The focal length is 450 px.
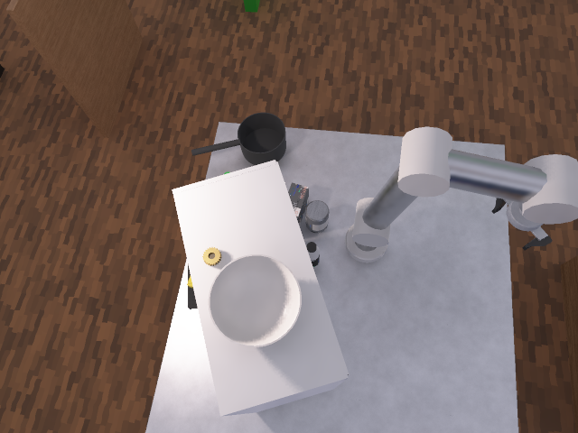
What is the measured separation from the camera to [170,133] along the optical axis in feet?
9.155

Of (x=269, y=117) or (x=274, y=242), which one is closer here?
(x=274, y=242)

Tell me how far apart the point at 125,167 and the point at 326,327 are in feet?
7.306

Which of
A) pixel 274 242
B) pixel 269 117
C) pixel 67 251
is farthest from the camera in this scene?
pixel 67 251

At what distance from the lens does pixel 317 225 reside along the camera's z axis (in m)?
1.428

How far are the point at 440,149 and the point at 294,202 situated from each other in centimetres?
59.7

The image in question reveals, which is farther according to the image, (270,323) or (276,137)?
(276,137)

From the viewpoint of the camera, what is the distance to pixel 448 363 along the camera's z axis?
1.324 m

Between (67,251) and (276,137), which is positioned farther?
(67,251)

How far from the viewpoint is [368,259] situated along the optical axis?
142.2 cm

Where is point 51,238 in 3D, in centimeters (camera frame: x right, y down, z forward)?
(-139.7, 13.0, 254.3)

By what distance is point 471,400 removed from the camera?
1.282m

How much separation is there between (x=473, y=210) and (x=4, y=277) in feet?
8.052

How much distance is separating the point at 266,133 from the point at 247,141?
76 mm

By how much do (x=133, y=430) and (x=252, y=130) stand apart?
156.8cm

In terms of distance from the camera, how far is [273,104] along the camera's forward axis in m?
2.841

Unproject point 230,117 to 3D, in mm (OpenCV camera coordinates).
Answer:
(-371, -629, 2816)

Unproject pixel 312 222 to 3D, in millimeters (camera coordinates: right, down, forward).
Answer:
(75, 19, 1415)

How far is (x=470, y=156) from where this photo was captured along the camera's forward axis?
37.16 inches

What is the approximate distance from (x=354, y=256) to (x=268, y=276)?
0.628 meters

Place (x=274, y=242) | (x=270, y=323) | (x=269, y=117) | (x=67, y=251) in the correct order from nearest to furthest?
(x=270, y=323)
(x=274, y=242)
(x=269, y=117)
(x=67, y=251)

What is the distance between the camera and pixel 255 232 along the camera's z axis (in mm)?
911

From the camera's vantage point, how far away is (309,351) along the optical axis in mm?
815
